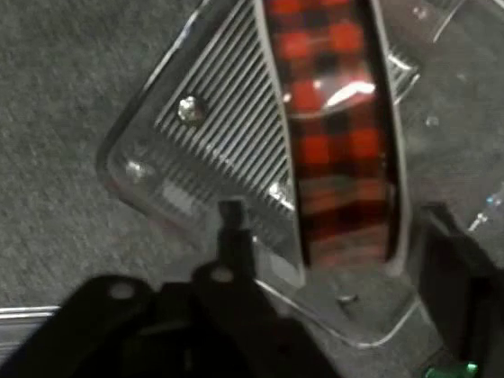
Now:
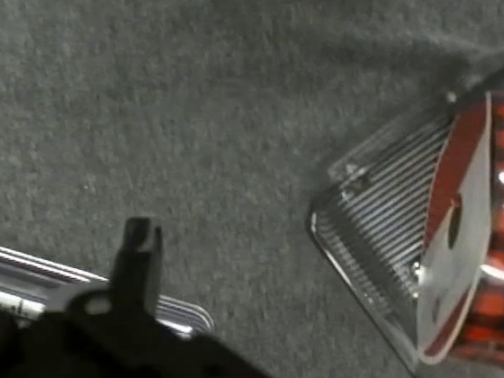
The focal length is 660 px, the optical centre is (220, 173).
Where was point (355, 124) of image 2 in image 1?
[169, 52]
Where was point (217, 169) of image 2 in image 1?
[38, 152]
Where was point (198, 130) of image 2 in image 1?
[0, 117]
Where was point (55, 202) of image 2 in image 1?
out of view
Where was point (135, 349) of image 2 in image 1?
on the gripper
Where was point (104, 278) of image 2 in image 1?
out of view
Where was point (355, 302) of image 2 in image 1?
hidden
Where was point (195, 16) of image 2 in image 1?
out of view
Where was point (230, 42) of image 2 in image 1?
out of view
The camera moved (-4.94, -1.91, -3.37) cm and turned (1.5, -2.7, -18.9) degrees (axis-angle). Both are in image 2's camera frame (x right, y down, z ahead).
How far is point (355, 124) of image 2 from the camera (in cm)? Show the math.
Same point in image 1: (169, 52)
Lens distortion: small
Without the rotation = (169, 52) rotated by (-1.5, 2.7, 18.9) degrees = (239, 65)
Shift in x = 239 - 355 = -116 px
Pixels from centre = 239 - 220 = 19 px
Depth = (focal length * move right - pixels from centre * move ahead) / shift = (660 * (-4.94) - 19 * (-3.37)) / (-116) = (-3260.4 - (-64.03)) / (-116) = -3196.37 / (-116) = 27.6 cm
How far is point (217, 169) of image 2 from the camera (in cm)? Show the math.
Same point in image 1: (38, 152)
Lens distortion: small
Without the rotation = (38, 152) rotated by (-1.5, 2.7, 18.9) degrees = (84, 117)
Shift in x = 84 - 217 = -133 px
Pixels from centre = 84 - 220 = -136 px
Depth = (focal length * move right - pixels from centre * move ahead) / shift = (660 * (-4.94) - (-136) * (-3.37)) / (-133) = (-3260.4 - 458.32) / (-133) = -3718.72 / (-133) = 28.0 cm
